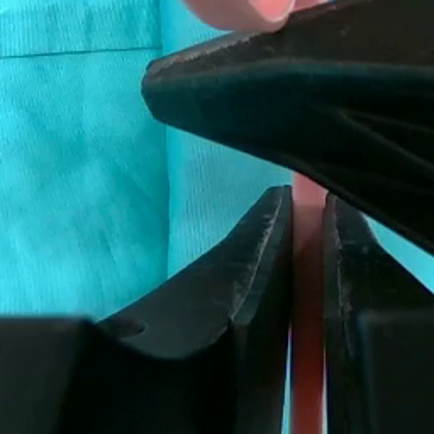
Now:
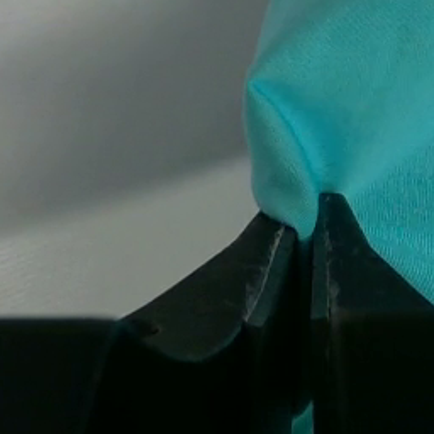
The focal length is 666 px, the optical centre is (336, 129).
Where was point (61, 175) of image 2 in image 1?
out of view
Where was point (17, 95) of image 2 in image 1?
out of view
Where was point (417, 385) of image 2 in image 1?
on the gripper
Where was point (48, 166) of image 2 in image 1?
out of view
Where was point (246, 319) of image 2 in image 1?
on the gripper
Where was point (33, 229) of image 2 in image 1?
out of view
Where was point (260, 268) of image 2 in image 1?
on the gripper
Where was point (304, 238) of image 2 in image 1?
on the gripper
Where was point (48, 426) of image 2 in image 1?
on the gripper
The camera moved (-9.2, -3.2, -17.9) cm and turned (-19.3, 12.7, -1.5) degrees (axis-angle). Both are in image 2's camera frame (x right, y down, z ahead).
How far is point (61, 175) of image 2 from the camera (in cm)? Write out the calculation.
In image 1: out of view, so can't triangulate
Depth ≈ 29.0 cm
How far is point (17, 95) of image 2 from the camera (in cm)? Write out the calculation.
In image 1: out of view, so can't triangulate
Depth ≈ 27.6 cm
